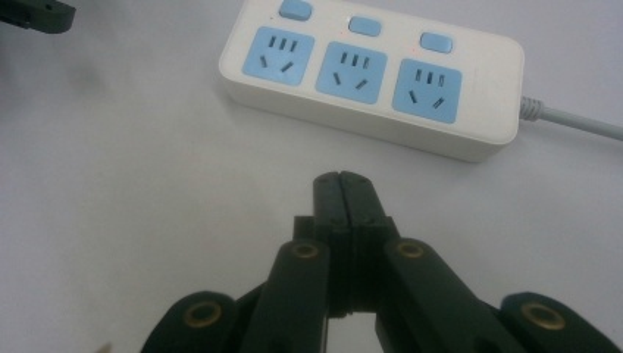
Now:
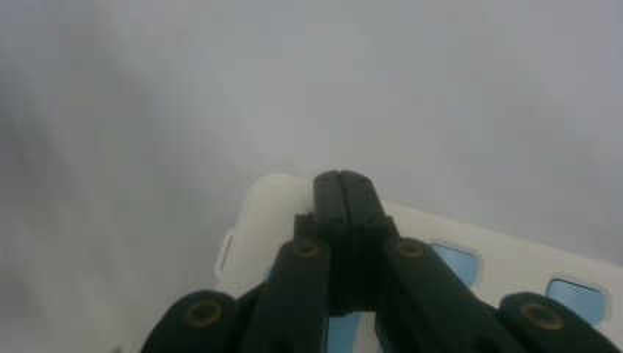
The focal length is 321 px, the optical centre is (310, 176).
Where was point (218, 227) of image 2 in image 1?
[226, 42]
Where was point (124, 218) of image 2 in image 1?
[163, 38]
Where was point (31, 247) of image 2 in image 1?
[101, 55]
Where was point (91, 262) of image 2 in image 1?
[141, 62]
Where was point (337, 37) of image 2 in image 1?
out of view
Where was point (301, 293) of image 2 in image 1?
on the gripper
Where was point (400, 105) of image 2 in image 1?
out of view
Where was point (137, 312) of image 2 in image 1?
[171, 89]
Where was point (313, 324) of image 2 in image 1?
on the gripper
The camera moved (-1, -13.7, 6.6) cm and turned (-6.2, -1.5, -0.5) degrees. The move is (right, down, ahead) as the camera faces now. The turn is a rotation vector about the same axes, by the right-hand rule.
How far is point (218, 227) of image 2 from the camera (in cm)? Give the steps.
In image 1: (226, 42)
Lens distortion: small
With the camera's turn undone = (226, 42) rotated by (6.2, 1.5, 0.5) degrees = (232, -1)
Disparity in y = -1 − 227 = -228 px
Pixels from centre = -1 − 176 = -177 px
Depth = (focal length × move down − pixels from centre × move ahead) / disparity = (321 × (-13.7) − (-177) × 6.6) / (-228) = (-4397.7 − (-1168.2)) / (-228) = -3229.5 / (-228) = 14.2 cm
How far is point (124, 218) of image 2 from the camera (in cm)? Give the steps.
In image 1: (163, 38)
Lens distortion: small
With the camera's turn undone = (163, 38) rotated by (6.2, 1.5, 0.5) degrees = (167, -5)
Disparity in y = -5 − 218 = -223 px
Pixels from centre = -5 − 176 = -181 px
Depth = (focal length × move down − pixels from centre × move ahead) / disparity = (321 × (-13.7) − (-181) × 6.6) / (-223) = (-4397.7 − (-1194.6)) / (-223) = -3203.1 / (-223) = 14.4 cm
